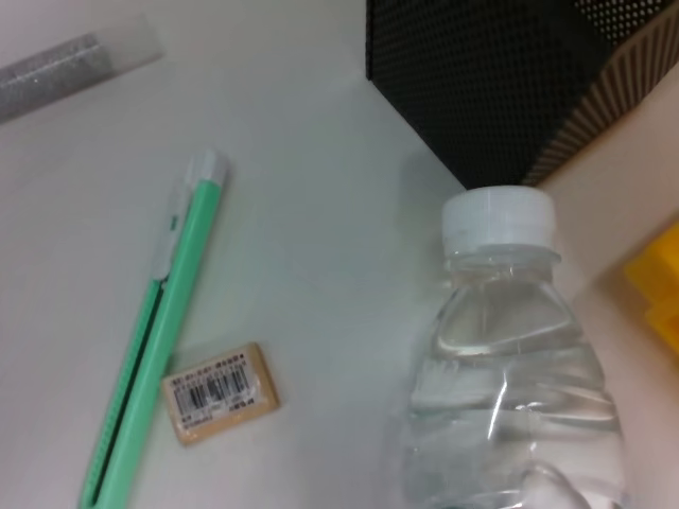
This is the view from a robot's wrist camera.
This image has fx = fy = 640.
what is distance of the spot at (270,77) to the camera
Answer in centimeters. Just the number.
23.5
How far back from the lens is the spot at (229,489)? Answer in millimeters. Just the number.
202
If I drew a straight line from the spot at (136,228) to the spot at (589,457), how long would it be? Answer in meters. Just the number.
0.159
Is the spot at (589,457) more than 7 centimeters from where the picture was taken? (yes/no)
yes
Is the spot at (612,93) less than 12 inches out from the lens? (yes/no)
yes
